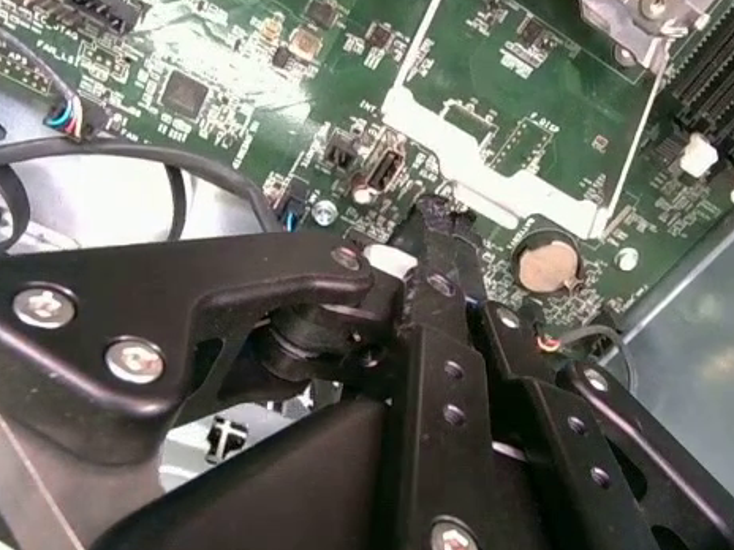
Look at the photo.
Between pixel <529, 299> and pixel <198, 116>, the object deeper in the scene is pixel <529, 299>.
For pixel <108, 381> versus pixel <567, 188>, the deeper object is pixel <567, 188>.
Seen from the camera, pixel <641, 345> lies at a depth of 210 millimeters.
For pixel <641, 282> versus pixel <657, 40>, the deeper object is pixel <641, 282>.
